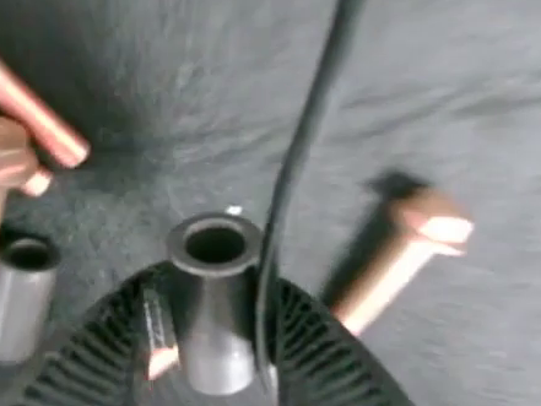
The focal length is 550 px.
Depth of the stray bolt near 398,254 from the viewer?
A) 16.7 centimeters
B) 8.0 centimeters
A) 16.7 centimeters
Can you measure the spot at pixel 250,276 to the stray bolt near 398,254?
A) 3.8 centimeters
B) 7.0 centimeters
B) 7.0 centimeters
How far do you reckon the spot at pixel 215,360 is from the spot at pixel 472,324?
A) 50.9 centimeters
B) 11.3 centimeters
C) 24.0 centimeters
B) 11.3 centimeters
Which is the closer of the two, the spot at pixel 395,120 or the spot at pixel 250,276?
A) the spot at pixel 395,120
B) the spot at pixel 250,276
B) the spot at pixel 250,276
